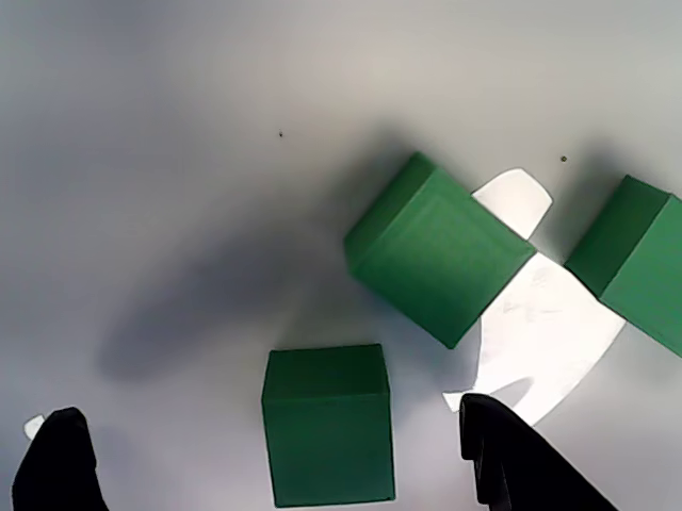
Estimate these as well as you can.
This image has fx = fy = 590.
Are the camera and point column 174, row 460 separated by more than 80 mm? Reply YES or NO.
YES
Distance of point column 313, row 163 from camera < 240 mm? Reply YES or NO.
YES
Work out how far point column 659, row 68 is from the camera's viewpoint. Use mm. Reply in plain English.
Roughly 104 mm.
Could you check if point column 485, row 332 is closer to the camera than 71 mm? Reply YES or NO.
NO
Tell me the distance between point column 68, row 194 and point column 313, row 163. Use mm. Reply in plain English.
About 46 mm apart.
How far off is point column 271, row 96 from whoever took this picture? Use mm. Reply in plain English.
Close to 94 mm.
